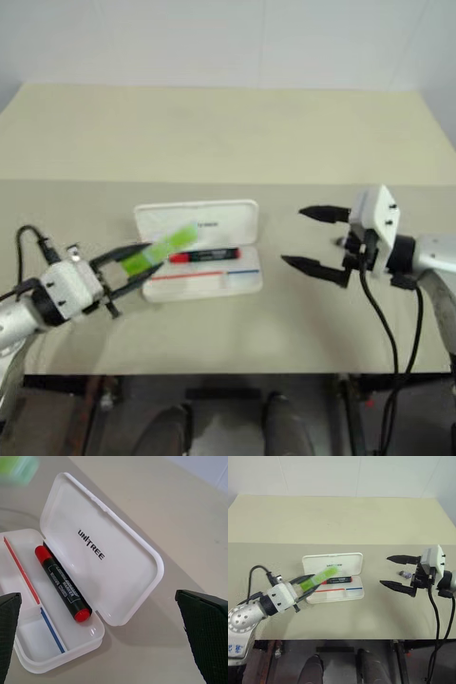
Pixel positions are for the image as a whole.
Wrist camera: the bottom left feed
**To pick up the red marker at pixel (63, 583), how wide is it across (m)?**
0.019 metres.

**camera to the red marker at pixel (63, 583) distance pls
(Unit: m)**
0.270 metres.

